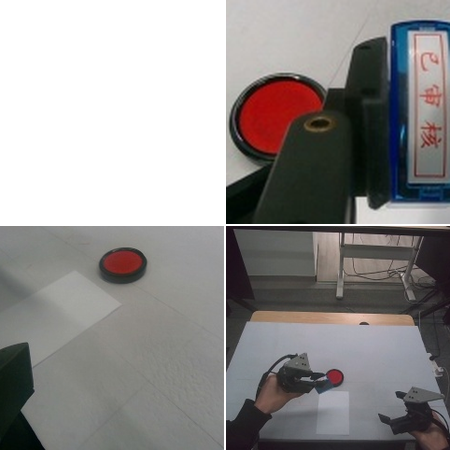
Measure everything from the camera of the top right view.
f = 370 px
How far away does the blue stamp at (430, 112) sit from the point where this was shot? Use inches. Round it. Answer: 4 inches from the camera.
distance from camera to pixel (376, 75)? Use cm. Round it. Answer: 9 centimetres, roughly.
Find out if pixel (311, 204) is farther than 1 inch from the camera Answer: Yes
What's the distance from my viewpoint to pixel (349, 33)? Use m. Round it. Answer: I'd estimate 0.31 metres.
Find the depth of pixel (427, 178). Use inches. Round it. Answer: I'd estimate 4 inches.
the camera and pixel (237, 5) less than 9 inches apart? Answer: No
